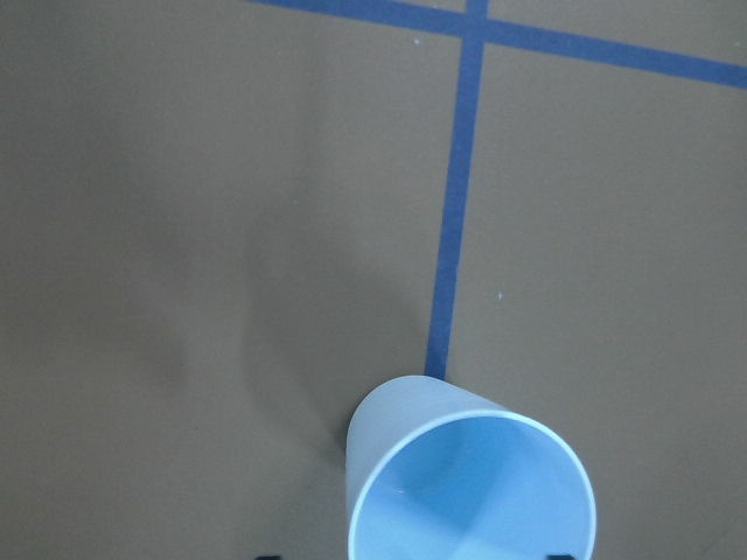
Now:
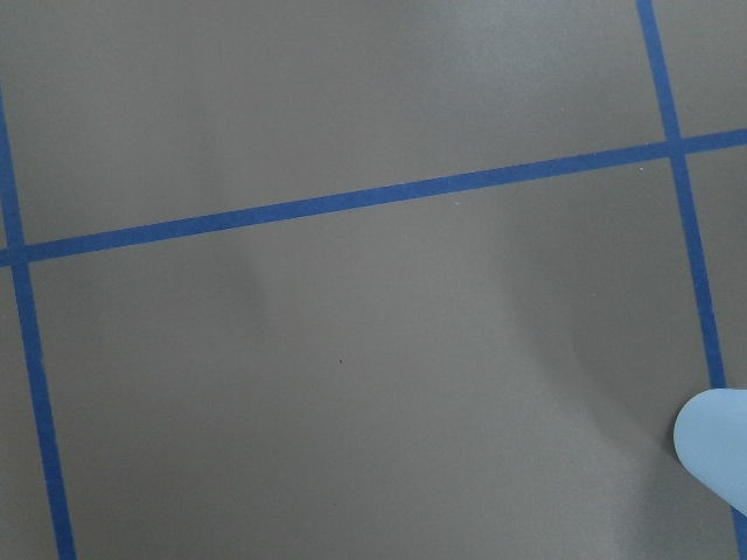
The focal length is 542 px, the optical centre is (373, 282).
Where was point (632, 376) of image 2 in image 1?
[318, 329]
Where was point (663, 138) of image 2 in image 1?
[462, 8]
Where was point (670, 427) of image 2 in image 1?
[350, 412]
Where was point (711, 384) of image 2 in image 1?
[424, 371]
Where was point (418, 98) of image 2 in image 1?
out of view
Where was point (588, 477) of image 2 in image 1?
[216, 453]
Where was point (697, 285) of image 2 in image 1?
[446, 230]
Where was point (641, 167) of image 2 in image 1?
[418, 39]
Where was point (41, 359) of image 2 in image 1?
out of view
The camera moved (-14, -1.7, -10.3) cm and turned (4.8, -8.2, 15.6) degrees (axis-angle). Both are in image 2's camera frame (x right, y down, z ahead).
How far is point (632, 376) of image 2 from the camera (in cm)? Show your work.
Same point in image 1: (318, 329)
Lens distortion: small
Corrected for the turn = (318, 329) rotated by (-4.8, 8.2, -15.6) degrees = (416, 377)
Disparity in x = 416 - 632 = -216 px
Pixels from centre = 416 - 373 = 43 px
Depth = (focal length * move right - pixels from centre * move ahead) / disparity = (542 * (-14) - 43 * (-10.3)) / (-216) = (-7588 - (-442.9)) / (-216) = -7145.1 / (-216) = 33.1 cm
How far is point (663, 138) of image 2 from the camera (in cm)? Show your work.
Same point in image 1: (462, 8)
Lens distortion: small
Corrected for the turn = (462, 8) rotated by (-4.8, 8.2, -15.6) degrees = (467, 33)
Disparity in x = 467 - 663 = -196 px
Pixels from centre = 467 - 373 = 94 px
Depth = (focal length * move right - pixels from centre * move ahead) / disparity = (542 * (-14) - 94 * (-10.3)) / (-196) = (-7588 - (-968.2)) / (-196) = -6619.8 / (-196) = 33.8 cm
